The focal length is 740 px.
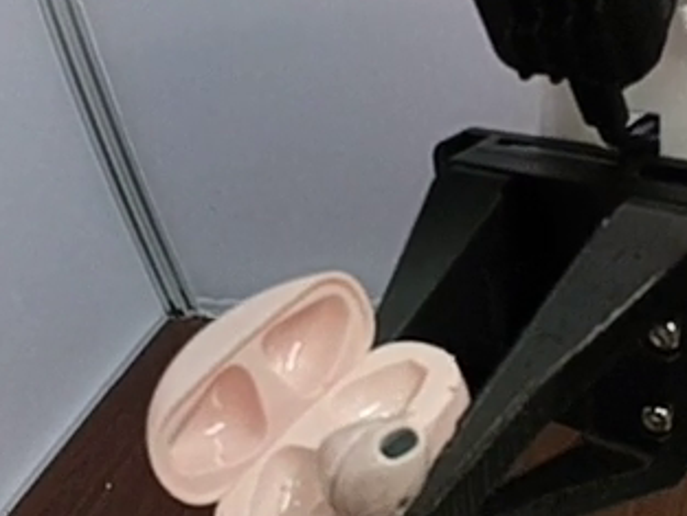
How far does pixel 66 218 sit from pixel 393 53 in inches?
16.23

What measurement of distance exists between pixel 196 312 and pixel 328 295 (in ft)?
2.704

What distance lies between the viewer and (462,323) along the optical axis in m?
0.153

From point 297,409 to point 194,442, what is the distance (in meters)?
0.018

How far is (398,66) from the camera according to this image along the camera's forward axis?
2.235 ft

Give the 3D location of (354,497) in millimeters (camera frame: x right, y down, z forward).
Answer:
(1, 34, 102)

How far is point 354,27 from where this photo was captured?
67.5 cm

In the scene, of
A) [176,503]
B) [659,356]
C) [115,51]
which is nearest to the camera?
[659,356]

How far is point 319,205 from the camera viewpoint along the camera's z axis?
80.1cm

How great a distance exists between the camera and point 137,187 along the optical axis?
2.887 feet

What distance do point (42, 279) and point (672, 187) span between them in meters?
0.744

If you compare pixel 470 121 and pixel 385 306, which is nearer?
pixel 385 306

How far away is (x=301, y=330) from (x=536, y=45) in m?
0.069

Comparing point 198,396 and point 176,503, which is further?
point 176,503

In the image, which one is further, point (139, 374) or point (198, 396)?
point (139, 374)

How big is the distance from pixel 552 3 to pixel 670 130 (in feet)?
0.160

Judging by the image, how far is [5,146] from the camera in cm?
72.5

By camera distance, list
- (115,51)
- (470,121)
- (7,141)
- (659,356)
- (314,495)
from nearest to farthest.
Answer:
(314,495)
(659,356)
(470,121)
(7,141)
(115,51)

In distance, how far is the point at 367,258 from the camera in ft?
2.670

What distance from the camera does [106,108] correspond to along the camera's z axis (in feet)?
2.731

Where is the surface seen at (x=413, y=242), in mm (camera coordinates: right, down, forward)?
(15, -3, 158)

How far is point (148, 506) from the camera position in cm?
62.1

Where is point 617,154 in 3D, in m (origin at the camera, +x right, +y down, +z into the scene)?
(0.063, -0.024, 0.162)
